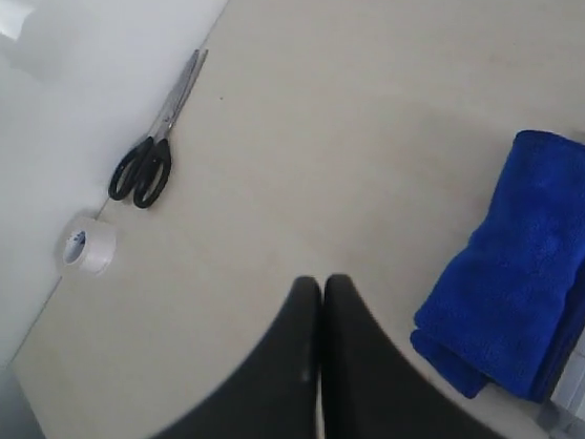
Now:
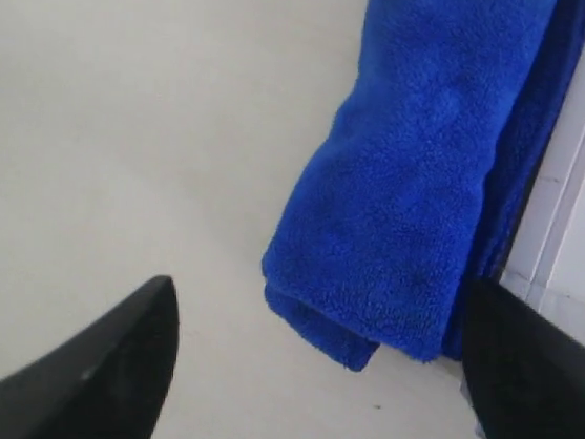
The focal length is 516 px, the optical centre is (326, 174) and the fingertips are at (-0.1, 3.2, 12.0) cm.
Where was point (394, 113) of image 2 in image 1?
[518, 243]
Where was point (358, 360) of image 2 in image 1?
[472, 391]
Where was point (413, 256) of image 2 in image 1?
[519, 329]
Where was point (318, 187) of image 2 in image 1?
[459, 276]
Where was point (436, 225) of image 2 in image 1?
[535, 313]
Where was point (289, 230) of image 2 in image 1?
[438, 299]
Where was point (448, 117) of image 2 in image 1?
[550, 251]
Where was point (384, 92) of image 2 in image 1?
[512, 230]
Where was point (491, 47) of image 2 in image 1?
[577, 217]
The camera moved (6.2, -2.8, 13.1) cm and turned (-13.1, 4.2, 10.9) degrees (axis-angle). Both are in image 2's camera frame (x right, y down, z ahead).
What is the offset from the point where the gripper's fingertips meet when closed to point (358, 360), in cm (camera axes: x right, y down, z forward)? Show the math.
Match in image 1: (472, 391)
Lens distortion: small
Without the rotation = (472, 391) rotated by (13.1, -4.2, -10.9) degrees = (449, 235)
Disparity in y = 235 - 360 = -125 px
Pixels from centre = 235 - 174 = 61 px
Depth = (focal length * move down - pixels from centre * move ahead) / disparity = (516 * (-2.8) - 61 * 13.1) / (-125) = (-1444.8 - 799.1) / (-125) = -2243.9 / (-125) = 18.0 cm
Right of the camera = (x - centre x) * depth / focal length = (358 - 326) * 18.0 / 516 = 1.1 cm
Down from the camera = (y - centre y) * depth / focal length = (360 - 174) * 18.0 / 516 = 6.5 cm
From the fingertips = (right, down, depth) - fingertips = (1.1, 6.5, 18.0) - (-0.1, 3.2, 12.0) = (1.2, 3.3, 6.0) cm
Is that point where the fingertips would close? no
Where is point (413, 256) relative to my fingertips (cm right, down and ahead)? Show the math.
Match in image 1: (519, 329)
Lens distortion: small
Without the rotation = (519, 329) rotated by (13.1, -4.2, -10.9) degrees = (485, 172)
Disparity in y = 172 - 256 = -84 px
Pixels from centre = 172 - 174 = -2 px
Depth = (focal length * move down - pixels from centre * move ahead) / disparity = (516 * (-2.8) - (-2) * 13.1) / (-84) = (-1444.8 - (-26.2)) / (-84) = -1418.6 / (-84) = 16.9 cm
Right of the camera = (x - centre x) * depth / focal length = (413 - 326) * 16.9 / 516 = 2.8 cm
Down from the camera = (y - centre y) * depth / focal length = (256 - 174) * 16.9 / 516 = 2.7 cm
From the fingertips = (right, down, depth) - fingertips = (2.8, 2.7, 16.9) - (-0.1, 3.2, 12.0) = (2.9, -0.5, 4.9) cm
Is that point where the fingertips would close? no
